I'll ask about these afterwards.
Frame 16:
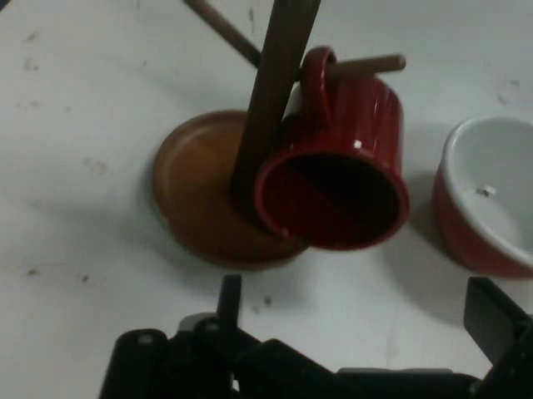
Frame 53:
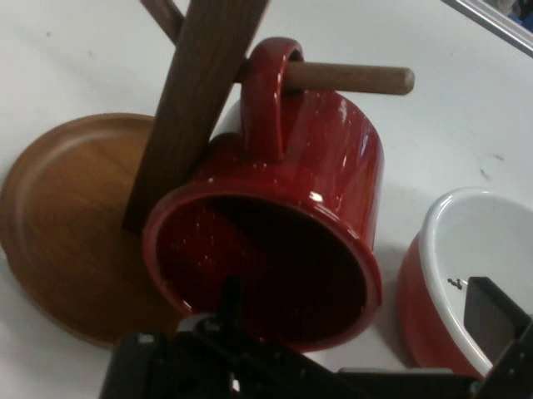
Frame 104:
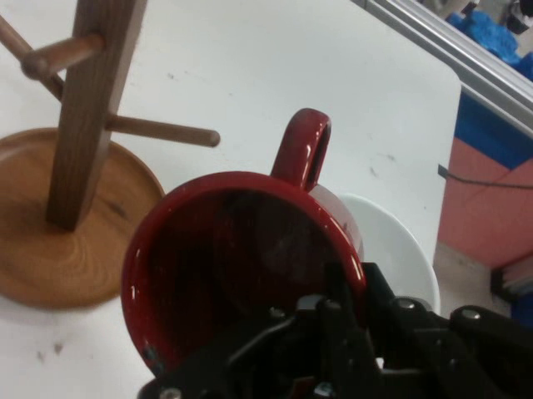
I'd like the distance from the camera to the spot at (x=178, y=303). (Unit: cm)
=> 20.3
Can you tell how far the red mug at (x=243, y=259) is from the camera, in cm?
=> 22.4
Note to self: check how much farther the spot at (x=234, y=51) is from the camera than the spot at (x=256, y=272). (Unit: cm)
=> 35.1
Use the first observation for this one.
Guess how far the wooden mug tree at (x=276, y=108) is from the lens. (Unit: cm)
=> 32.4
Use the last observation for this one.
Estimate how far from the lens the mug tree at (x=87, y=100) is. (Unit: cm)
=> 25.6
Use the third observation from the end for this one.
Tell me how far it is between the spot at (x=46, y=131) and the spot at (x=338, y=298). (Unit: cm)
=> 27.6
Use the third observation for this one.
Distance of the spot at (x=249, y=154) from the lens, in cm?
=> 50.8
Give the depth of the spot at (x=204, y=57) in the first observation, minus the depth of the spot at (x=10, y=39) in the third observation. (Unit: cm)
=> 26.1
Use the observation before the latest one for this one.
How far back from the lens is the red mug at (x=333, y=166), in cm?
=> 20.0
